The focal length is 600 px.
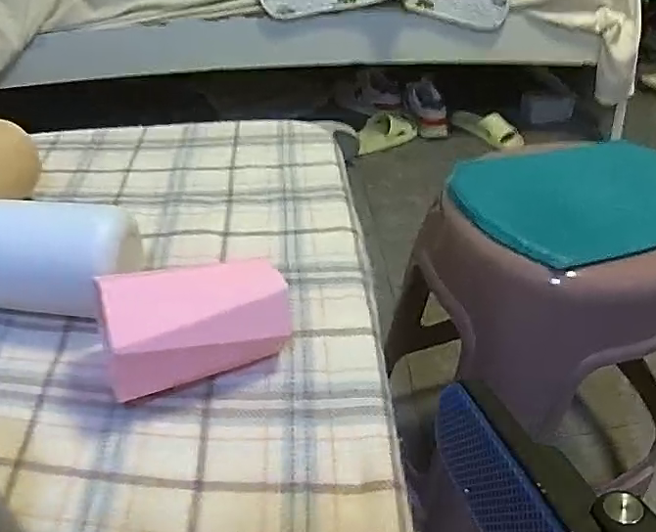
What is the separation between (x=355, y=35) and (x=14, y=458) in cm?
135.2

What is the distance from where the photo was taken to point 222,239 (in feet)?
1.401

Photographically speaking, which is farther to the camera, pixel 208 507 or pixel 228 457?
pixel 228 457

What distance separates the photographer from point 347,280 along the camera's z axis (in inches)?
15.40

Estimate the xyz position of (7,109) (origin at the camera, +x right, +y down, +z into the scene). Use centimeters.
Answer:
(-94.1, -46.2, 156.8)

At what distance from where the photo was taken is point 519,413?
54.0 centimetres

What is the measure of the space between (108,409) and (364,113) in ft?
4.996

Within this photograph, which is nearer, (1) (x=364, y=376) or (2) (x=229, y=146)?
(1) (x=364, y=376)

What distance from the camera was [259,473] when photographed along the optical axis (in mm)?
274

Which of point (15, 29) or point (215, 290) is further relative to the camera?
point (15, 29)

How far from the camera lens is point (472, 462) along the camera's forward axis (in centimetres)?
10.1

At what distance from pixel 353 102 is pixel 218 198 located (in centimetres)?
134.5

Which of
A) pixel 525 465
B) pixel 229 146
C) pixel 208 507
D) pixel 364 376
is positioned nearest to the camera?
pixel 525 465

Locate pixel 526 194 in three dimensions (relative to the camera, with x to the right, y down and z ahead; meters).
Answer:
(0.193, -0.065, 0.561)

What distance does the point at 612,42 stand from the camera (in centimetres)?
143.7

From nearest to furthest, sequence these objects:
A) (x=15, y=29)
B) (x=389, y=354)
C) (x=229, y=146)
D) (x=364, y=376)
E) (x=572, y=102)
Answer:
(x=364, y=376) < (x=229, y=146) < (x=389, y=354) < (x=15, y=29) < (x=572, y=102)

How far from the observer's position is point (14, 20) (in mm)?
1288

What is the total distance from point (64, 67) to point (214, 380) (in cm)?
134.1

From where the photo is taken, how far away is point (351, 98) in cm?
175.0

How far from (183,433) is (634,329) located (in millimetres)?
404

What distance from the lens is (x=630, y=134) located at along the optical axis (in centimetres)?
175.3

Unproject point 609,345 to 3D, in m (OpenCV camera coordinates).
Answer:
(0.254, 0.074, 0.497)

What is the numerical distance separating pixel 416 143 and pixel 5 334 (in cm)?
144.9
